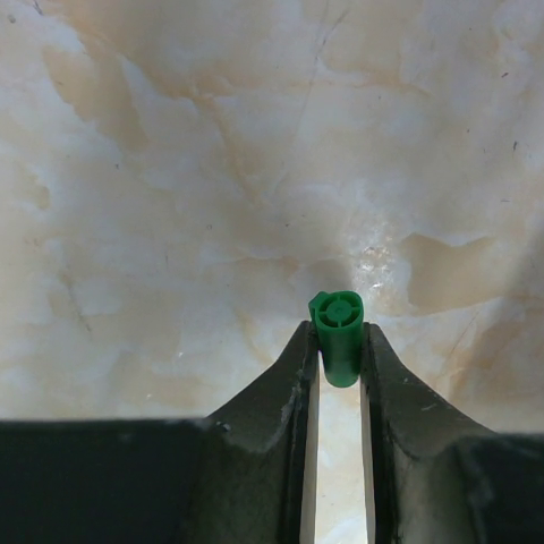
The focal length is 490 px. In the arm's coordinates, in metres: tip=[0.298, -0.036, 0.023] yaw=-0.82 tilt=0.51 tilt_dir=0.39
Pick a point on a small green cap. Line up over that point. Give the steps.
Small green cap: pixel (334, 306)
Where the gripper would land: (341, 335)
Error right in the picture ≈ -0.006 m
Error up in the picture ≈ 0.019 m
Picture right, in the arm's axes = (cos(yaw), sin(yaw)) = (cos(-0.82), sin(-0.82)) = (0.682, -0.731)
Picture up, in the arm's axes = (-sin(yaw), cos(yaw)) = (0.731, 0.682)
Move = error right * picture right + error up * picture up = -0.006 * (0.682, -0.731) + 0.019 * (0.731, 0.682) = (0.010, 0.017) m
Target = tip + move = (0.298, -0.036) + (0.010, 0.017) = (0.308, -0.019) m
Distance to move = sqrt(0.010^2 + 0.017^2) = 0.01972 m
Lined up to begin with (within 0.02 m)? 0.01972 < 0.02, so yes
